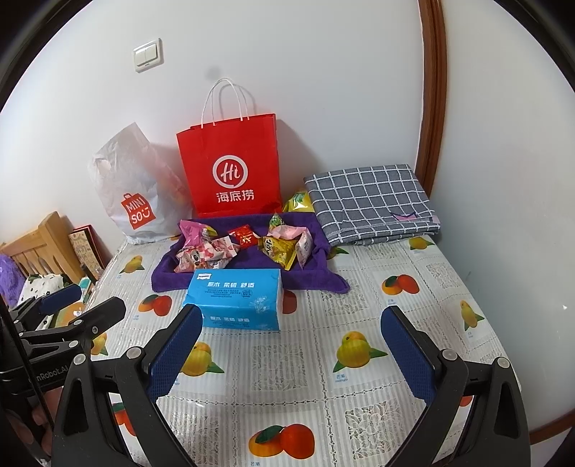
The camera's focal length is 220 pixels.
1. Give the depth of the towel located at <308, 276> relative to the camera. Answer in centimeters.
About 38.8 cm.
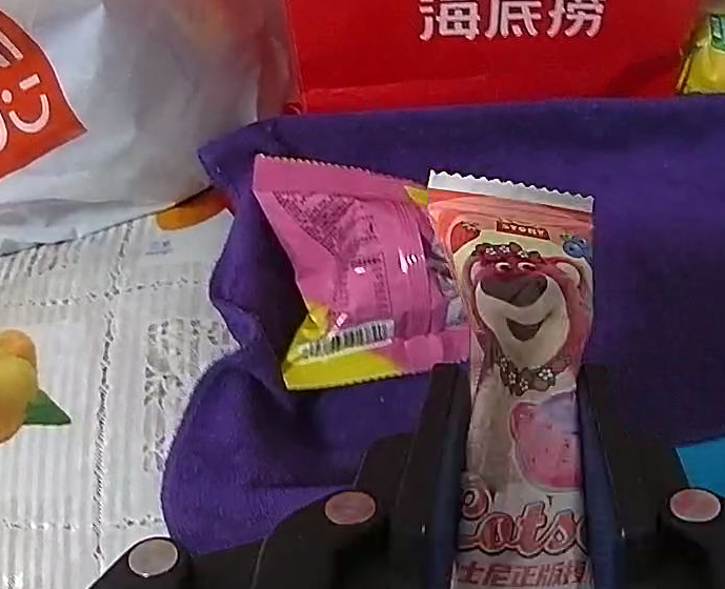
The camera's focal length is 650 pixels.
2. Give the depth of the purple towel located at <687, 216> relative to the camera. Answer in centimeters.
About 31.6 cm.
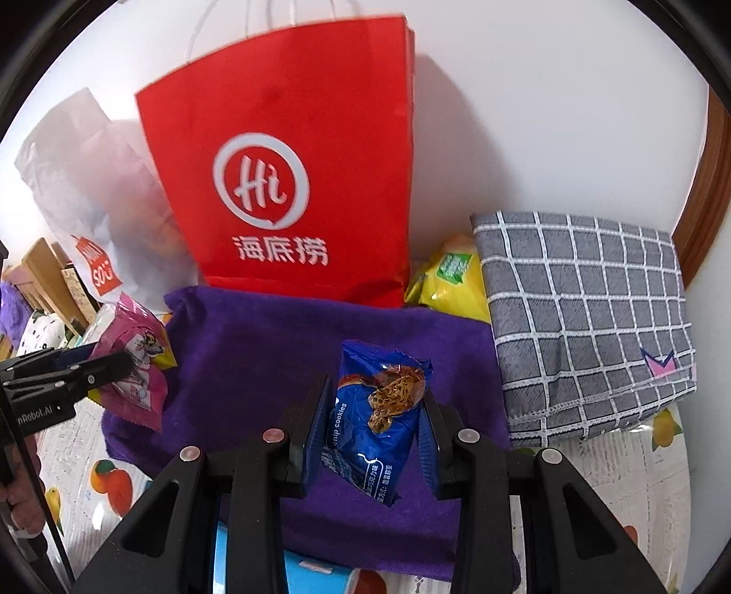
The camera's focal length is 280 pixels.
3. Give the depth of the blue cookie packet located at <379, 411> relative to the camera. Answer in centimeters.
About 9.2 cm.
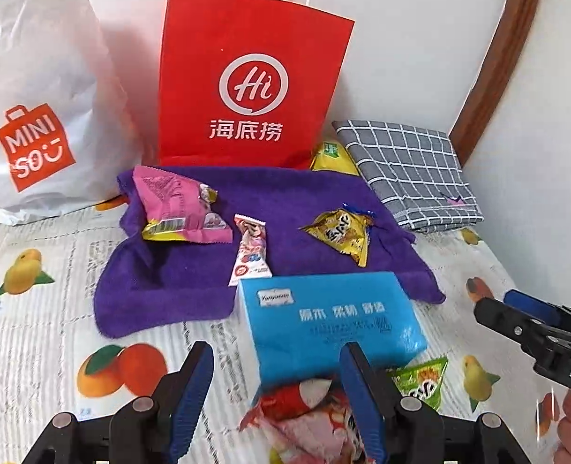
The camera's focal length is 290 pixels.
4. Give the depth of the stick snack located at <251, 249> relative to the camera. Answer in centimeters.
About 28.7 cm.
